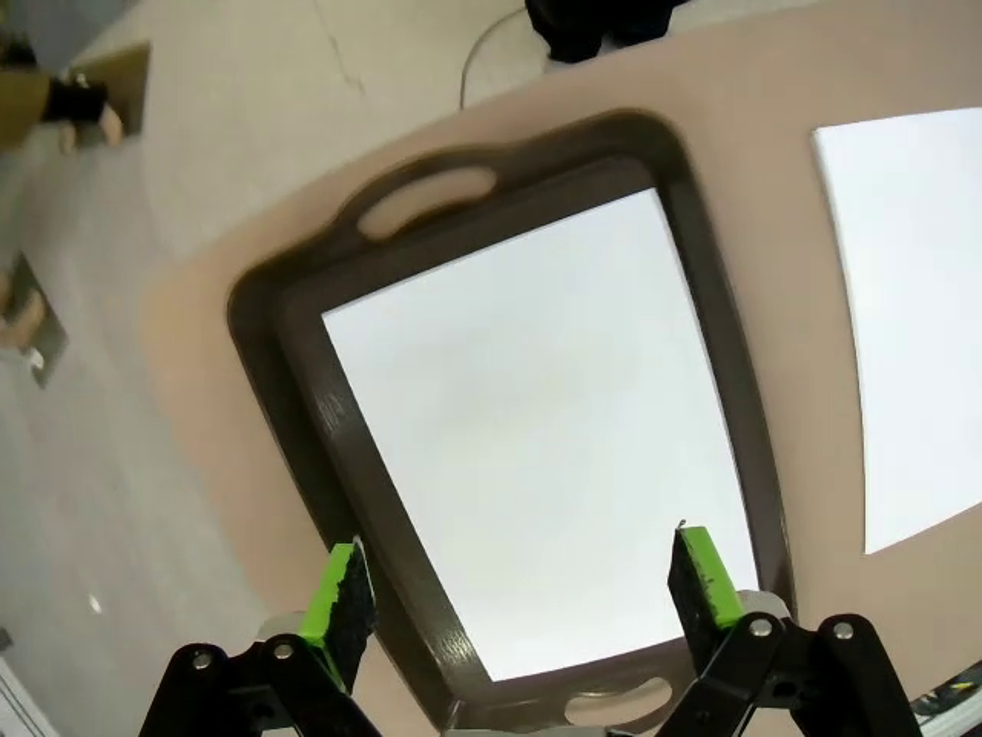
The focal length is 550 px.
1. Could you estimate how far the white sheet located at column 530, row 376 is from the camera? Tell me briefly.
I'd estimate 0.327 metres.
2. Determine the physical width of the white sheet located at column 530, row 376. Tell me briefly.
That'd be about 0.213 metres.
